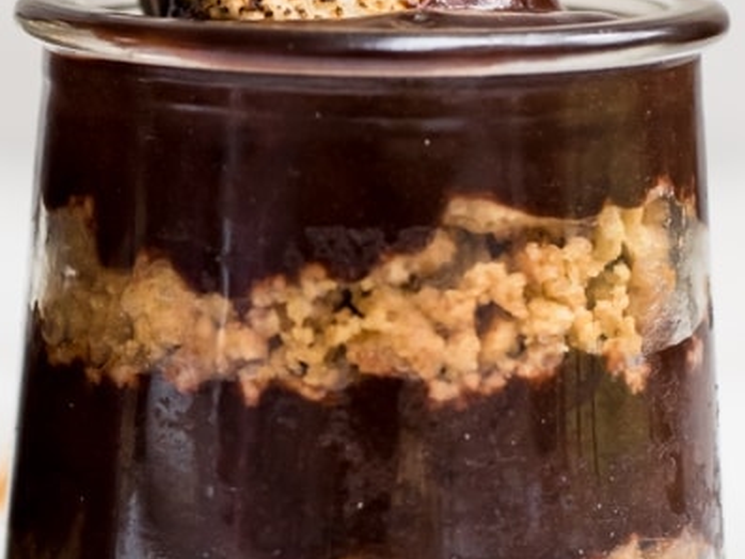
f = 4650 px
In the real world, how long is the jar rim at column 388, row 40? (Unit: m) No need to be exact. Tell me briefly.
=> About 0.07 m.
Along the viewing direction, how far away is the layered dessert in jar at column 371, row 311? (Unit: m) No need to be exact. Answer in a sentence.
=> The layered dessert in jar at column 371, row 311 sits about 0.45 m away.
